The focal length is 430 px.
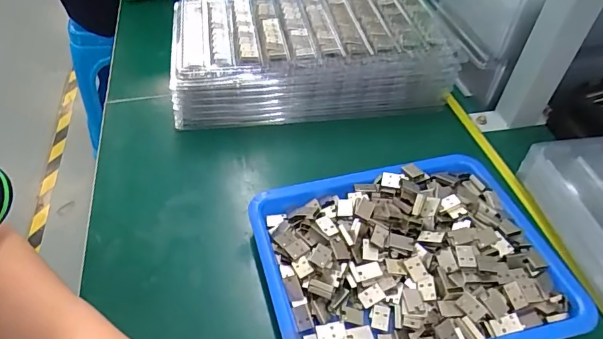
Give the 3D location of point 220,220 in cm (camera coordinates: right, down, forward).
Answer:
(-7.5, 4.7, 39.2)

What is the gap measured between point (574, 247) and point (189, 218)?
32.0 cm

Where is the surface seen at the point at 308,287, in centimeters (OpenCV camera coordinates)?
(0.4, 8.8, 32.2)

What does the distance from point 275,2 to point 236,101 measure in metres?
0.15

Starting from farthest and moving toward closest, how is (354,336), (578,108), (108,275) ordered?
(578,108) > (108,275) > (354,336)

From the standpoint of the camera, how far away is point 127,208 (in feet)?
1.29

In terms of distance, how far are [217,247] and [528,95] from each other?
1.139ft

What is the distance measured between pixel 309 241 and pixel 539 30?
29.2 cm

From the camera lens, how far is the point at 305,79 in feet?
1.49

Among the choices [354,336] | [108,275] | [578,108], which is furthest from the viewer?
[578,108]

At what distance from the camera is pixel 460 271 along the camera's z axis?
32.6cm

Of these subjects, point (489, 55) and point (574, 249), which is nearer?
point (574, 249)

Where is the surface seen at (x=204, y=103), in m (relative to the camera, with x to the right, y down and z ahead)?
(-0.106, -0.071, 0.461)

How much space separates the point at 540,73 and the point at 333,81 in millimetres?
198

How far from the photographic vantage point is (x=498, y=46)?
45.8 cm

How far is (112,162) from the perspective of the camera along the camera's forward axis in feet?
1.48

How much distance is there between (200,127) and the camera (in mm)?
476

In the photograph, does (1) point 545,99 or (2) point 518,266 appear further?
(1) point 545,99

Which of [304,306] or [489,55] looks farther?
[489,55]

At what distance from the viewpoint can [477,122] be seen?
0.48 meters

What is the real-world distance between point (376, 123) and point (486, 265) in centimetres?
20.5

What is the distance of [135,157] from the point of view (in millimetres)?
456

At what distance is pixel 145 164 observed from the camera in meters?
0.45
